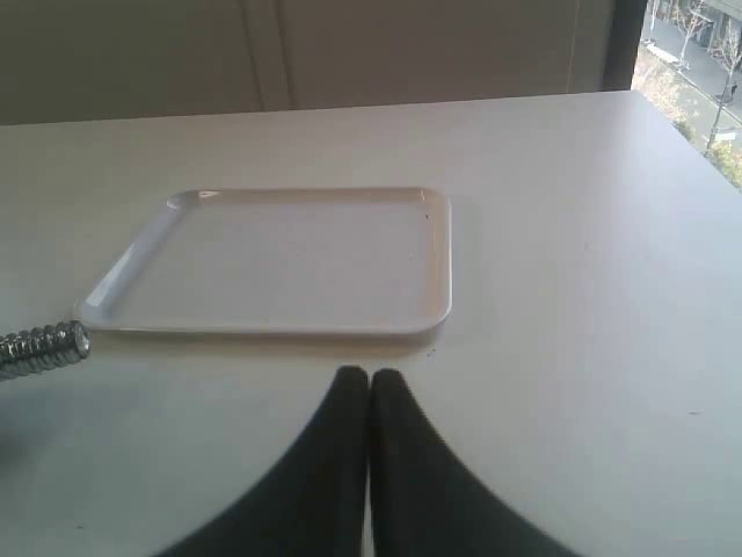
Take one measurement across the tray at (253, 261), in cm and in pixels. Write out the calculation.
Actual span ≈ 26.9 cm
Opposite edges: (117, 261), (450, 261)
Span in pixels = 450 - 117 = 333 px
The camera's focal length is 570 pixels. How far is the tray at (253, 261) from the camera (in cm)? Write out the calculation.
Distance from the camera = focal length × actual span / span in pixels = 570 × 26.9 / 333 = 46.0 cm
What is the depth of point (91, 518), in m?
0.29
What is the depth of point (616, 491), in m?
0.28
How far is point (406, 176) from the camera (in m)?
0.56
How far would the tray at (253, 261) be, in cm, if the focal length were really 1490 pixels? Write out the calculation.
Distance from the camera = focal length × actual span / span in pixels = 1490 × 26.9 / 333 = 120.4 cm
